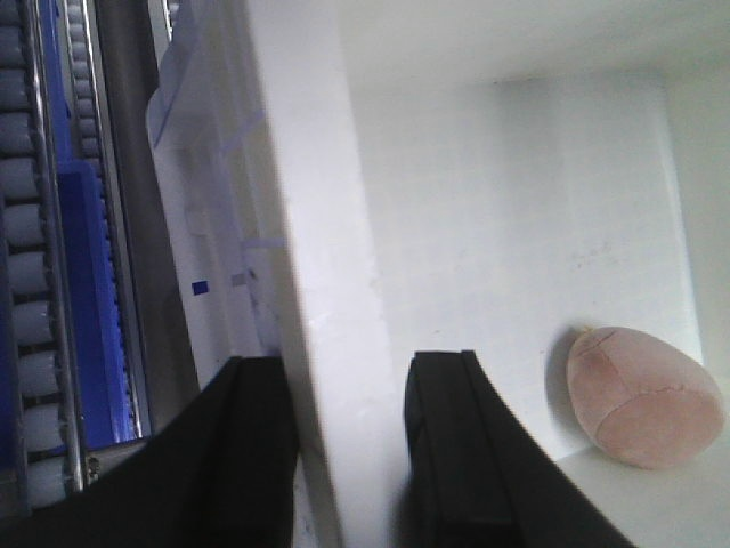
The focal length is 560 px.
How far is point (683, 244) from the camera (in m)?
0.426
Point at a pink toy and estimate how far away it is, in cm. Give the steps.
Location: (645, 394)
Edges: (612, 456), (668, 345)
Size in the image = √((668 - 612)² + (456 - 345)²) = 124 px
Real size ≈ 8.2 cm
Distance = focal length · real size / size in the image = 560 · 8.2 / 124 = 37.0 cm
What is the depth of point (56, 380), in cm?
38.7
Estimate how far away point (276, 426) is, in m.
0.092
